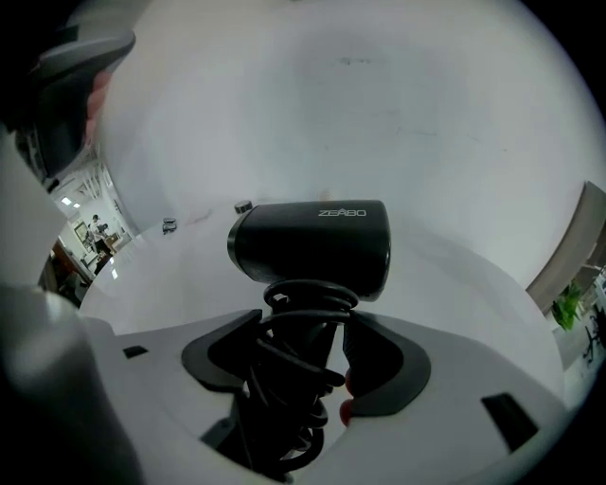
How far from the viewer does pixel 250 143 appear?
0.329 meters

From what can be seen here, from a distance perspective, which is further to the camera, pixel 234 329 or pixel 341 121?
pixel 341 121

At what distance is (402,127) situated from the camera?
204 mm

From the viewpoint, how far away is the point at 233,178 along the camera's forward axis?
41.7cm

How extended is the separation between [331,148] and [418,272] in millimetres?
306

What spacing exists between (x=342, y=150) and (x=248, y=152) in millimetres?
253

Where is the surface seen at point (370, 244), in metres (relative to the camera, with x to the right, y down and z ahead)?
(0.044, 0.002, 0.088)

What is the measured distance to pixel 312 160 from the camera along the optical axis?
31.1 cm

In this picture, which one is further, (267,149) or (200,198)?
(200,198)

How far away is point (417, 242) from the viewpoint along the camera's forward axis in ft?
0.854

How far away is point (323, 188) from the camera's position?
34.4 cm

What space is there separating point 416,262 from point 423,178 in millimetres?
190

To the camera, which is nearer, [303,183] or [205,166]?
[303,183]

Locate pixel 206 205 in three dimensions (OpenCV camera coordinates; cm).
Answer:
(-41.6, -15.9, 54.0)

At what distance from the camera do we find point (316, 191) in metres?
0.356

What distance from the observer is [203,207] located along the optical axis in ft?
1.841

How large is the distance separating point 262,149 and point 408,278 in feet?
1.433

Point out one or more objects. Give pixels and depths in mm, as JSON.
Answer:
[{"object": "black hair dryer", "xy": [313, 241], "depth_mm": 97}]
